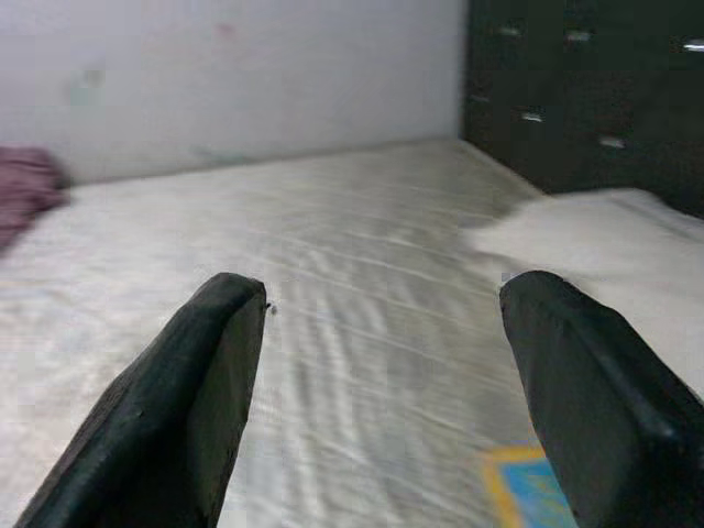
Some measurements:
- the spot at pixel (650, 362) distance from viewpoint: 0.066 m.
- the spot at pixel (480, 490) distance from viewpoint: 0.470 m.
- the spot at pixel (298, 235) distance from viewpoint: 0.975 m.
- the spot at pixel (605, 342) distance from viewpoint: 0.070 m.
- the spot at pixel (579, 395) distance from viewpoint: 0.073 m.
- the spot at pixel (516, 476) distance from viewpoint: 0.480 m.
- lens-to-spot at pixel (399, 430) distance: 0.539 m.
